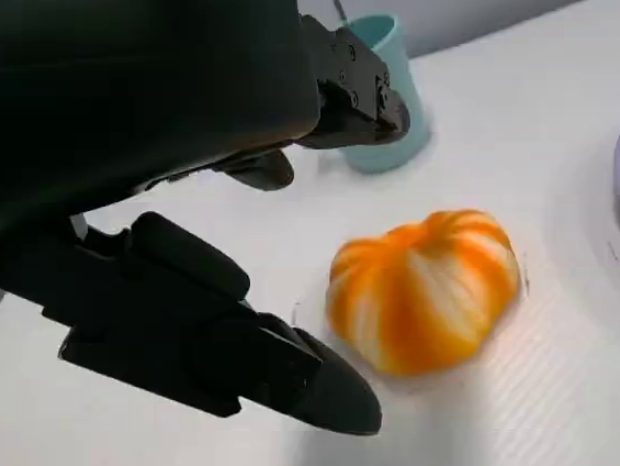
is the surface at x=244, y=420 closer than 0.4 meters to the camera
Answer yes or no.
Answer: yes
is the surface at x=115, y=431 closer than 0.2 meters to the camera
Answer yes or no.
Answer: no
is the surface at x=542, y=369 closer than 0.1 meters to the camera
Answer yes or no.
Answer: no
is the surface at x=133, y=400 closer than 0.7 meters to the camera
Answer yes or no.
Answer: yes
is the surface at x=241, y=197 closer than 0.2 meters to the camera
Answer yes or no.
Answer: no
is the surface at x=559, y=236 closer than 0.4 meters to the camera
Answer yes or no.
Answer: yes
